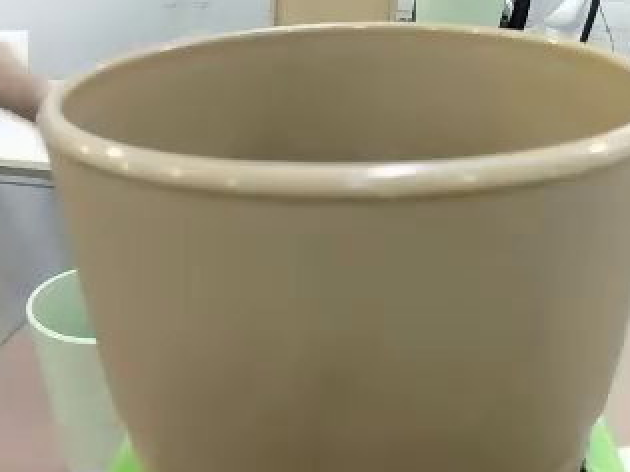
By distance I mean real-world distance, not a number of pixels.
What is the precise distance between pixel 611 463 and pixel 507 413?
0.147 feet

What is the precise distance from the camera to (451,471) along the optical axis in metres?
0.075

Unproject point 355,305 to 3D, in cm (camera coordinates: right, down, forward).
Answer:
(0.3, 0.6, 6.3)

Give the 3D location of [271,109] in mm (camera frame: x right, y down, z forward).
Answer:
(-7, -20, 115)

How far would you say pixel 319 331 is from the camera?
64 mm

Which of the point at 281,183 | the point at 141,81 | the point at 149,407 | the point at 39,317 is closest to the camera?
the point at 281,183

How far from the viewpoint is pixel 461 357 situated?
67mm

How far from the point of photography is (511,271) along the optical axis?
63mm

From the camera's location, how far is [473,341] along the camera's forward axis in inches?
2.60

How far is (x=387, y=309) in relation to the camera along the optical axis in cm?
6.3

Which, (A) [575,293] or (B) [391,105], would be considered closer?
(A) [575,293]

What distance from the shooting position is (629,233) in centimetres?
6.9

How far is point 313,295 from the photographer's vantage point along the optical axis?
62mm

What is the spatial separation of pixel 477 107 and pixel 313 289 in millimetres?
62

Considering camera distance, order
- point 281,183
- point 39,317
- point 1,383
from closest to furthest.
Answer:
point 281,183 → point 39,317 → point 1,383

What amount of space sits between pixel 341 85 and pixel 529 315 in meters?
0.062

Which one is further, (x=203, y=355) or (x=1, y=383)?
(x=1, y=383)

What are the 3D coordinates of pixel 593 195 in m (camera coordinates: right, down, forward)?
(0.025, -0.003, 0.062)

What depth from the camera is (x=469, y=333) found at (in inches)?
2.57

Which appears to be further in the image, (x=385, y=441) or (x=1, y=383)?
(x=1, y=383)
